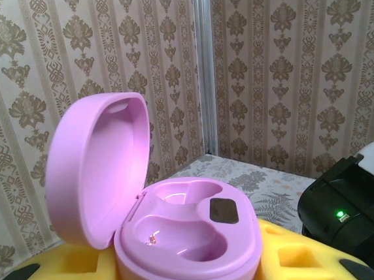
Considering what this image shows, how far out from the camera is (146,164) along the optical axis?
0.334ft

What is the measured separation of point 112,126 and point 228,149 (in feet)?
2.912

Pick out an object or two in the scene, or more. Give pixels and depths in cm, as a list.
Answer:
- pink case [187, 245]: 7.0 cm

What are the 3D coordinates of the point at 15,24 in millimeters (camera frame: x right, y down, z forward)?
(-315, -213, 460)

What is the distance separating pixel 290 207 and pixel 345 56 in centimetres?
39.1

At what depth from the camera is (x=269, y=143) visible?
0.836m

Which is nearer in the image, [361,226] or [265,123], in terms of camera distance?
[361,226]

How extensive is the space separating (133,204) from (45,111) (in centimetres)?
52.4

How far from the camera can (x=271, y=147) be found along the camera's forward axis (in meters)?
0.836

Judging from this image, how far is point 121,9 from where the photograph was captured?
62.0 centimetres

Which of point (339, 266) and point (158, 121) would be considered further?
point (158, 121)

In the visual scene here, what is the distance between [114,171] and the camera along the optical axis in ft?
0.291

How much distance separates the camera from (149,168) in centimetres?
77.9

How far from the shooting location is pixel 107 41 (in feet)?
1.984

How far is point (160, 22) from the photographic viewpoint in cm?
71.9

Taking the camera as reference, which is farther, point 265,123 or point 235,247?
point 265,123

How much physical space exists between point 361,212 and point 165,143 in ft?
2.199

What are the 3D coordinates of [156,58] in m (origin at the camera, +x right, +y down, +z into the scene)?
(-0.089, -0.235, 0.730)
